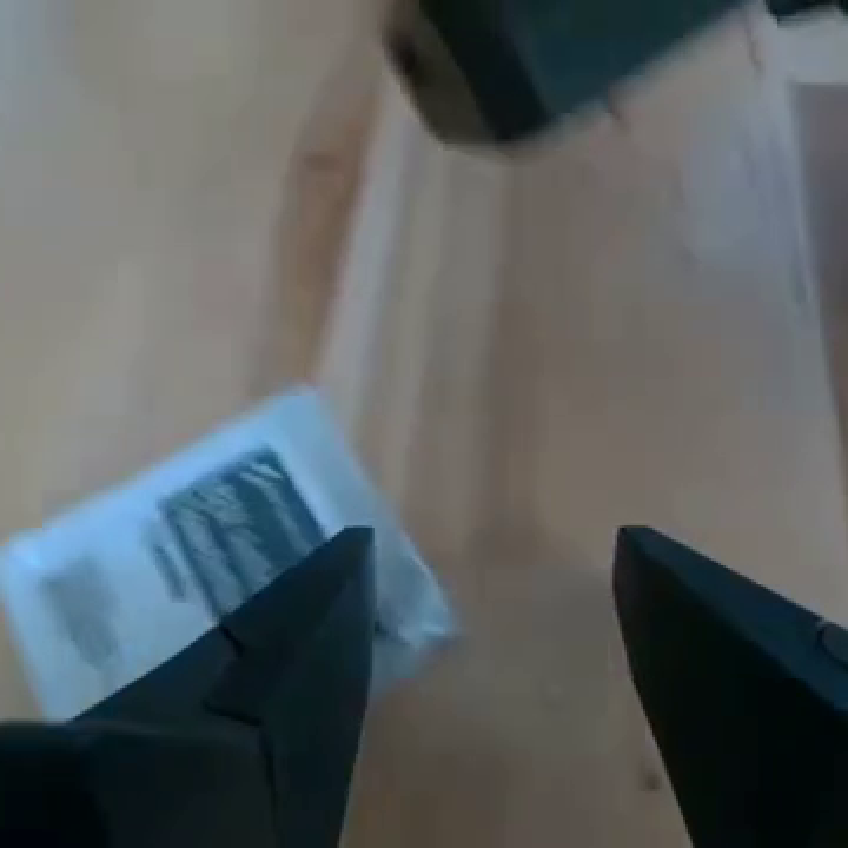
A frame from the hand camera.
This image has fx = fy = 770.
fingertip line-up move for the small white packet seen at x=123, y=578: 5.7 centimeters to the left; 0.6 centimeters down
